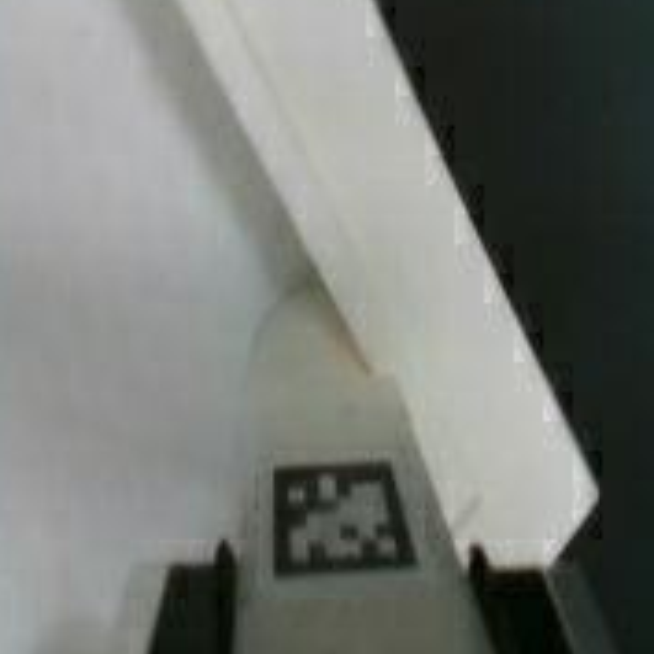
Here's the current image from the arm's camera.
> The table located at (596, 112) or the leg located at (411, 253), which one's closer?
the leg
> The spot at pixel (275, 90) or the spot at pixel (471, 42), which one's closer?
the spot at pixel (275, 90)
> The spot at pixel (644, 552) or the spot at pixel (271, 101), which one's closer?
the spot at pixel (271, 101)
